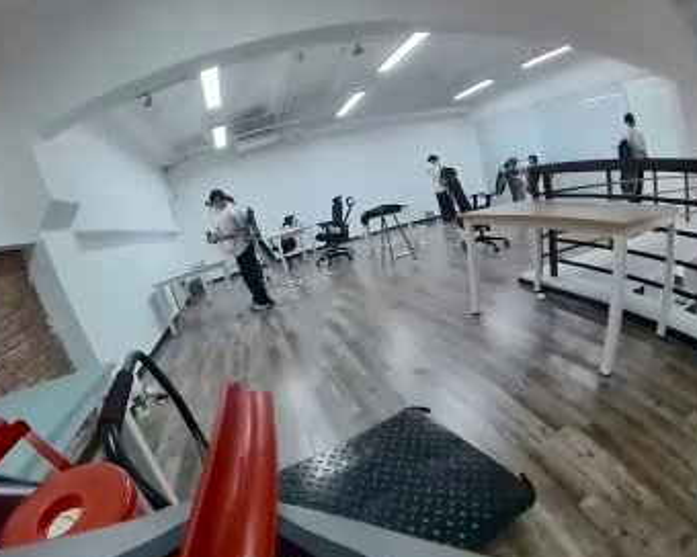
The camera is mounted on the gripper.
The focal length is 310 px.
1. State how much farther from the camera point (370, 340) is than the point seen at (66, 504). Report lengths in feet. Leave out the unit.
7.3
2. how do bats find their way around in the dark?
many bats make high-pitched calls and listen for the echoes.
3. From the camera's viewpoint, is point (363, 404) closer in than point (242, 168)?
yes
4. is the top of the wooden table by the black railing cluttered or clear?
it's clear, with nothing sitting on it.
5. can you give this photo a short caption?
people spread out in a bright, white-walled room
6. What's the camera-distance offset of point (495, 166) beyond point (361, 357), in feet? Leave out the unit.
17.3
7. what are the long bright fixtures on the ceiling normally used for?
lighting up the room
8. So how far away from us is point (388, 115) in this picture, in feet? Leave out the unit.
22.8
